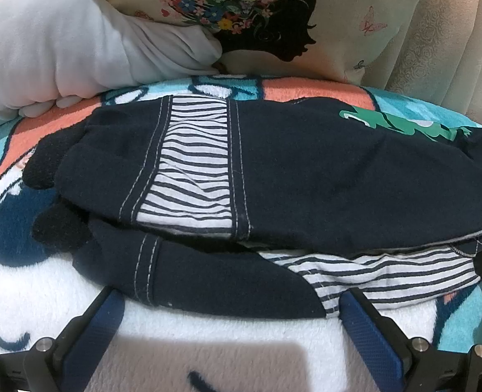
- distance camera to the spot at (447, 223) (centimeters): 11
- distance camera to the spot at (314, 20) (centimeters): 19
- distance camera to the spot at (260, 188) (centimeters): 12
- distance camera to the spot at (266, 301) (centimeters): 9
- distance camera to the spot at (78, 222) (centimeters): 11
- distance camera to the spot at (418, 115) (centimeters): 24
